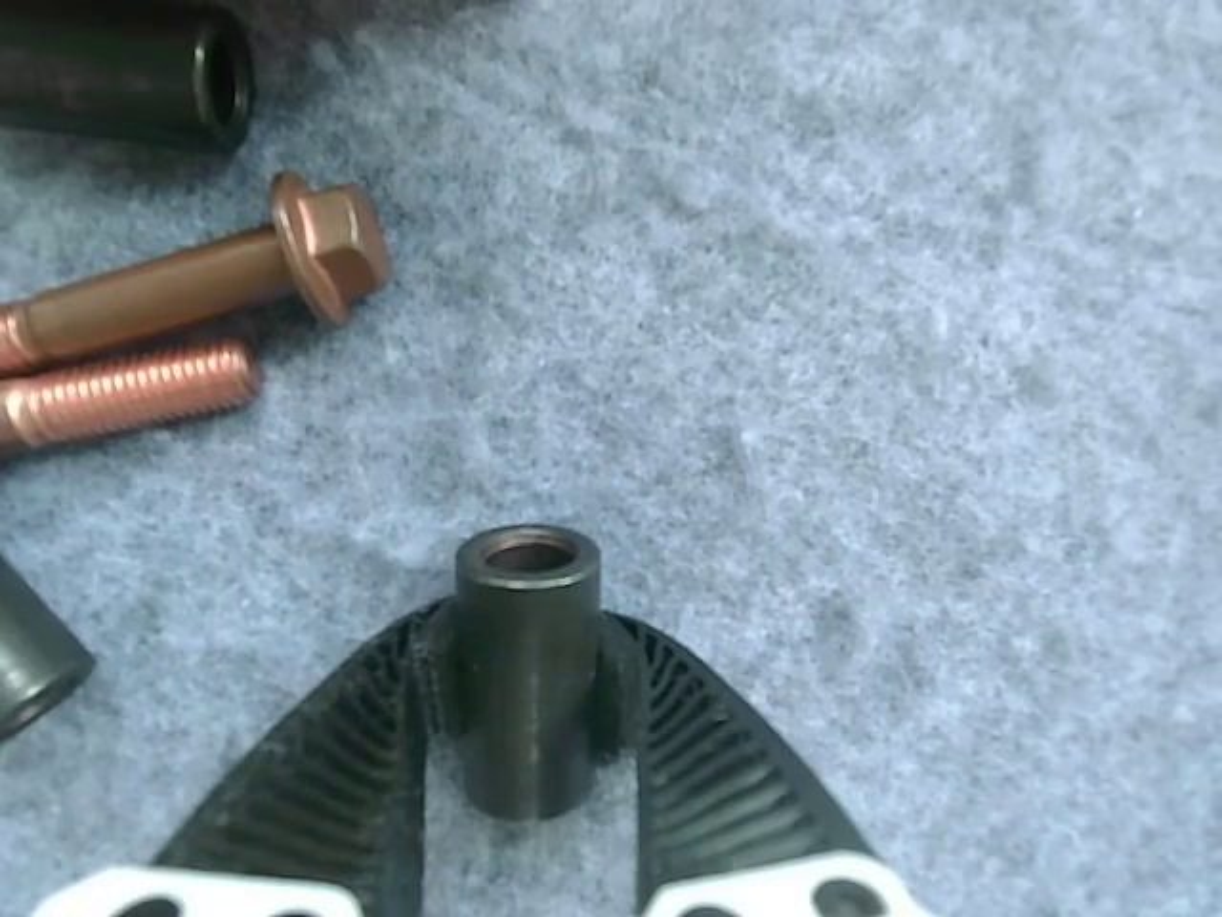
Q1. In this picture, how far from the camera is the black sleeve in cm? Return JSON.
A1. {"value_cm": 10.5}

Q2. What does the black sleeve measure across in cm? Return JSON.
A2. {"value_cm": 1.8}

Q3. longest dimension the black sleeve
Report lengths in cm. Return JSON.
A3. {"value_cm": 3.7}

